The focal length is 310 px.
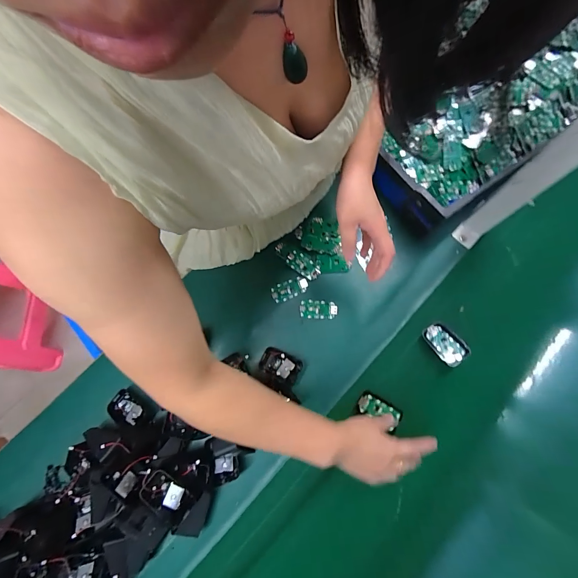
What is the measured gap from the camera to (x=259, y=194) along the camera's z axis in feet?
0.905

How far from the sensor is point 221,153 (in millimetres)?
213

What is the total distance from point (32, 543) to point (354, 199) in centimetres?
64.6

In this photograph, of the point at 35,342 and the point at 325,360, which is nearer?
the point at 325,360

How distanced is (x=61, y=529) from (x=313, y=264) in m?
0.560

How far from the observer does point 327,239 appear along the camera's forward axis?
0.583 meters

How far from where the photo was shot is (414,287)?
1.838ft

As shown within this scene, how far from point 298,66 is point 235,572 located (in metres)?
0.666

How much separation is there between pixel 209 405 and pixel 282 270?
12.02 inches

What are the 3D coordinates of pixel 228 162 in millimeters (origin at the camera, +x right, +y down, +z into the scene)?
(-43, -90, 224)

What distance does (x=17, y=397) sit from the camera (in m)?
1.421

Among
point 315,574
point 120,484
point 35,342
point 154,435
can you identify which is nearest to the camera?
point 120,484

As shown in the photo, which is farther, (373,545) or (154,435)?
(373,545)

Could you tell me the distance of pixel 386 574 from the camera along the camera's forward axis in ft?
1.706

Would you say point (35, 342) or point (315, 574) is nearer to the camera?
point (315, 574)

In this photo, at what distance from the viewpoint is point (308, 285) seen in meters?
0.566

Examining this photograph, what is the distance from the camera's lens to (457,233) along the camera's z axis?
1.939ft

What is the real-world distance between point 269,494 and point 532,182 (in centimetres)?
62.0

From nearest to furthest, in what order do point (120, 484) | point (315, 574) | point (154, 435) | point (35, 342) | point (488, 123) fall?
point (120, 484)
point (154, 435)
point (315, 574)
point (488, 123)
point (35, 342)

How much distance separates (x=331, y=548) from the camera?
0.537 metres

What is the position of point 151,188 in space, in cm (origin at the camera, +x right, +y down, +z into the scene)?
(-8.2, -6.0, 18.7)

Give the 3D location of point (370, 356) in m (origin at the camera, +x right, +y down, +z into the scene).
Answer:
(0.140, 0.115, 0.540)

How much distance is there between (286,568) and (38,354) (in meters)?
1.175
